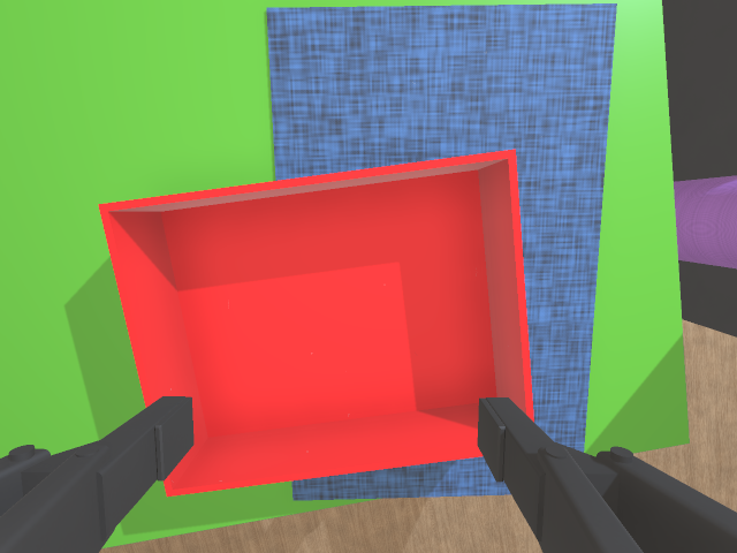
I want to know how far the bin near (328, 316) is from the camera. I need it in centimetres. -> 32.0
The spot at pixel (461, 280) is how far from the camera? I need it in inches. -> 12.5
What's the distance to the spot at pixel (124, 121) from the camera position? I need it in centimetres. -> 30.0
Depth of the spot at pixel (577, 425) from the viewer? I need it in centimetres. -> 34.2
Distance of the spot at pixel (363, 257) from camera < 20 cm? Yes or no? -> No
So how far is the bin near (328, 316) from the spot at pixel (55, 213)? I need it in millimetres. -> 227
